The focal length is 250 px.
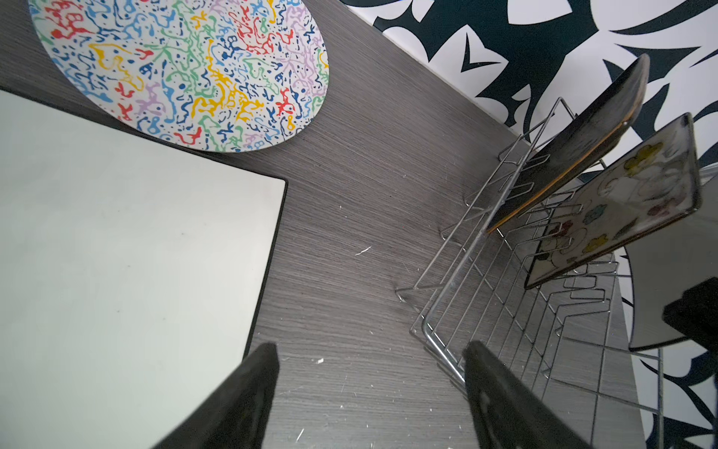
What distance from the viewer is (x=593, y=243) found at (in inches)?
12.64

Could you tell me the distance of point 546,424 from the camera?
0.192 ft

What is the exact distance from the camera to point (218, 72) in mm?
264

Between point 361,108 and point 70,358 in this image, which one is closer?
point 70,358

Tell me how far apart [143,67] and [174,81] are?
0.96 inches

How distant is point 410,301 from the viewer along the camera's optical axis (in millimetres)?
317

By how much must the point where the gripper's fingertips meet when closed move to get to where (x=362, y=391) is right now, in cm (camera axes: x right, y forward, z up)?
(-0.5, 17.0, -12.2)

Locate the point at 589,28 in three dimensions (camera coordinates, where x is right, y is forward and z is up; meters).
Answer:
(0.343, 0.388, 0.270)

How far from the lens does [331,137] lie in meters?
0.318

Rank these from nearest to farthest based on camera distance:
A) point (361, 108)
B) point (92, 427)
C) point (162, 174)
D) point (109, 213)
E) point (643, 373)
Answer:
point (92, 427) → point (109, 213) → point (162, 174) → point (361, 108) → point (643, 373)

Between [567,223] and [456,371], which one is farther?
[567,223]

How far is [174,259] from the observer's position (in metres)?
0.214

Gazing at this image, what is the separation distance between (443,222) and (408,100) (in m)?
0.190

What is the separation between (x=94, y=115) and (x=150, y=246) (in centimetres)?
11.5

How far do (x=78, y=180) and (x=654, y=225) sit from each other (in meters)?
0.515

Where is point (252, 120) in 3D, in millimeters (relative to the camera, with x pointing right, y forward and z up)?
(-125, 269, 95)

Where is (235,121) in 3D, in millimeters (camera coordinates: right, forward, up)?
(-139, 261, 92)

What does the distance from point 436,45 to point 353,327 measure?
0.457m

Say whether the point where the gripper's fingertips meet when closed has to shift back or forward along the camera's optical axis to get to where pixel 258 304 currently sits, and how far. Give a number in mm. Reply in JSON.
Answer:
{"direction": "forward", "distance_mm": 142}

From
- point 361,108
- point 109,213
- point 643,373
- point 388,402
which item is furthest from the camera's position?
point 643,373

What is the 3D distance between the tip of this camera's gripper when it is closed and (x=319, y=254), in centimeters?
19.0

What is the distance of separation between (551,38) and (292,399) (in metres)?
0.592

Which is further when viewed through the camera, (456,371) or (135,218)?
(456,371)

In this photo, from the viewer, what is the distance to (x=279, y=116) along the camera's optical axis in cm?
28.4

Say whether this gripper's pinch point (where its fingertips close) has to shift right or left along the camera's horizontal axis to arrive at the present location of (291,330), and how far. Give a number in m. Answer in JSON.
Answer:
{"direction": "left", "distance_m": 0.074}

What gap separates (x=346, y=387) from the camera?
0.843 ft

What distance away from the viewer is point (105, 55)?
220mm
